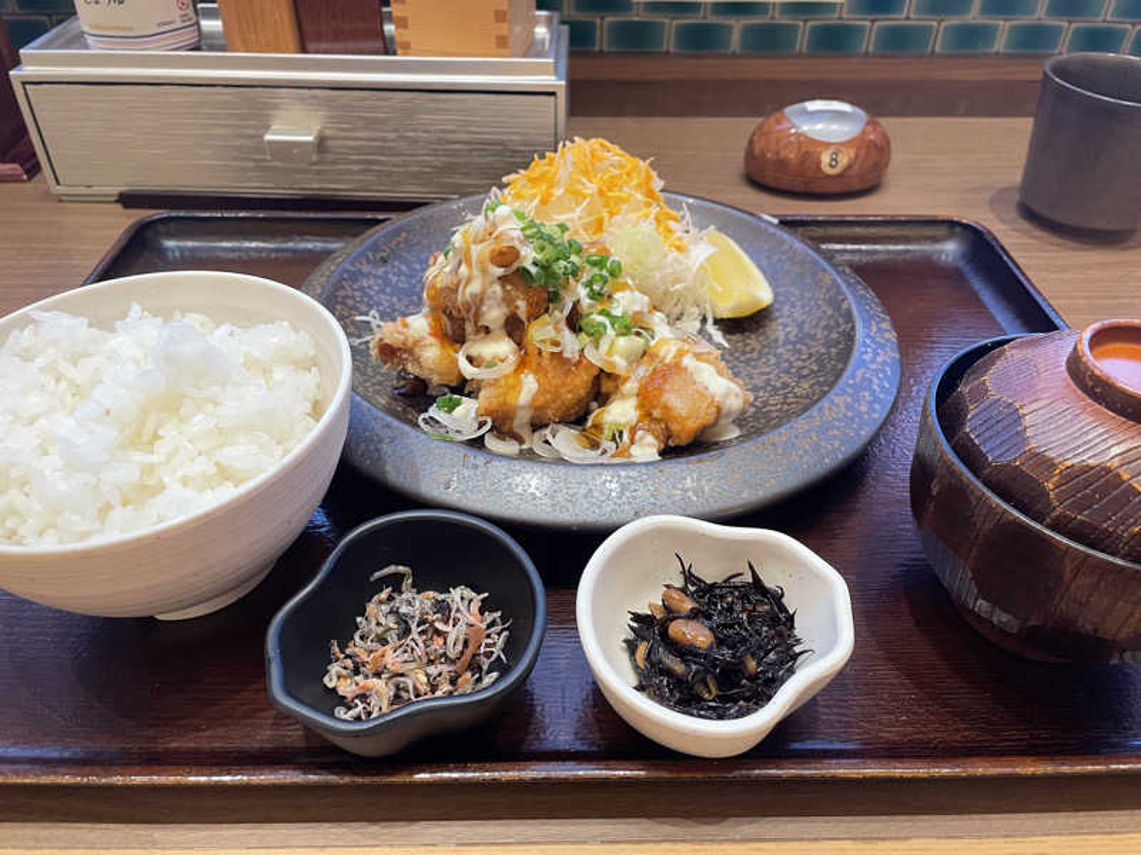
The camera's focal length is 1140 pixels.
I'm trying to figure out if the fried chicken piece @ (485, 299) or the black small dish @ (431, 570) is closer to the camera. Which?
The black small dish.
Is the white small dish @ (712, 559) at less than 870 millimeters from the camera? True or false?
True.
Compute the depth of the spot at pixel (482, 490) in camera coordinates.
42.7 centimeters.
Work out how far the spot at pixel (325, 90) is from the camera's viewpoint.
65.8 centimeters.
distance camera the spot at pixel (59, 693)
39.4 centimeters.
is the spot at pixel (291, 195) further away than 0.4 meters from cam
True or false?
True.
